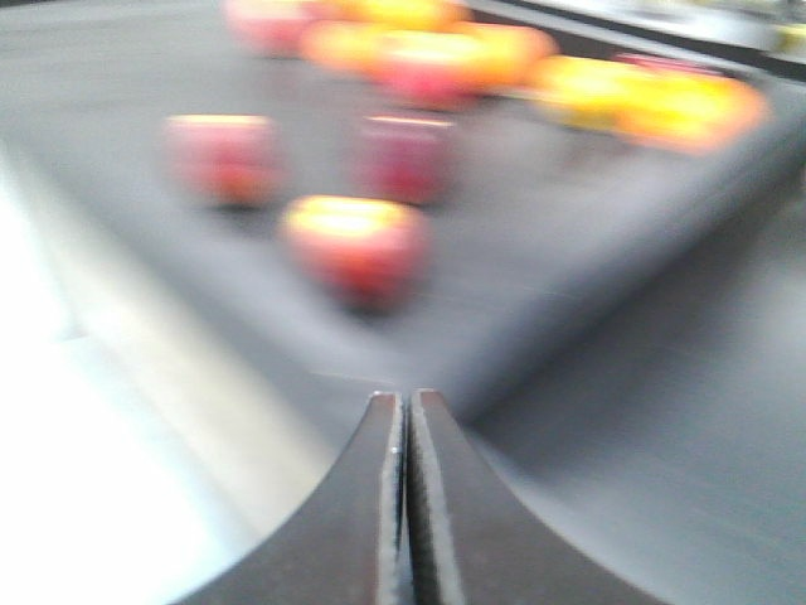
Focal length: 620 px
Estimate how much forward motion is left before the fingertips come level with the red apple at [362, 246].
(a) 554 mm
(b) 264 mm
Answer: (b)
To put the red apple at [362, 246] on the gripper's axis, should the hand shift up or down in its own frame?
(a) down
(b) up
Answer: (a)
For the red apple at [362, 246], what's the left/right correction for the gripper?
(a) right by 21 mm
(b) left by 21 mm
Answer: (b)
